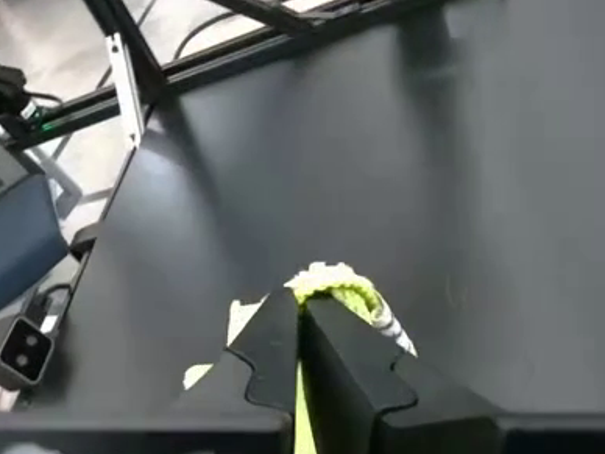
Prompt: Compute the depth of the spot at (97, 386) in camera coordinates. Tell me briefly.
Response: Estimated at 35.8 cm.

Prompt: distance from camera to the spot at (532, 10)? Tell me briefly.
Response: It's roughly 50.4 cm from the lens.

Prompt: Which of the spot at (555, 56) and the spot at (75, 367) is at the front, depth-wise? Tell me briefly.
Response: Should be the spot at (75, 367).

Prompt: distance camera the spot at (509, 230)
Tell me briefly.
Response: The spot at (509, 230) sits about 33.5 cm away.

